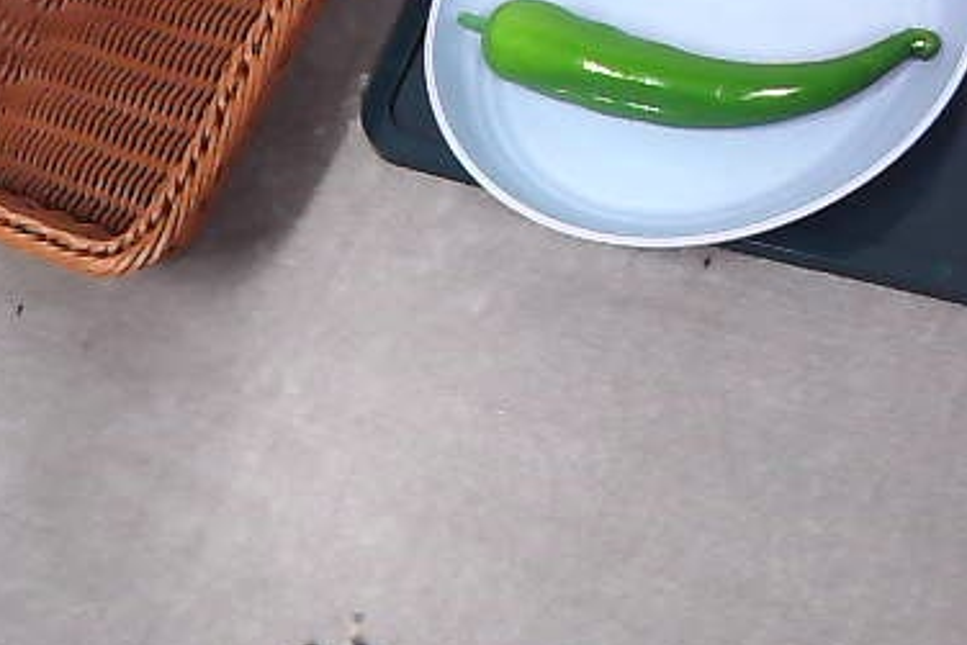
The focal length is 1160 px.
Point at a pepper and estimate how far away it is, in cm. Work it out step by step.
Pixel: (574, 57)
Edges: (484, 53), (874, 83)
Span in pixels = √((874 - 484)² + (83 - 53)²) = 391 px
Actual span ≈ 14.2 cm
Distance from the camera = focal length · actual span / span in pixels = 1160 · 14.2 / 391 = 42.1 cm
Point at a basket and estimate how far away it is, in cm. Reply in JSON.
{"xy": [47, 109], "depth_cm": 55.2}
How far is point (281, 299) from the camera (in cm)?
49.1
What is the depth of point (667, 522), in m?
0.411
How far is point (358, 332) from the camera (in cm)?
47.5
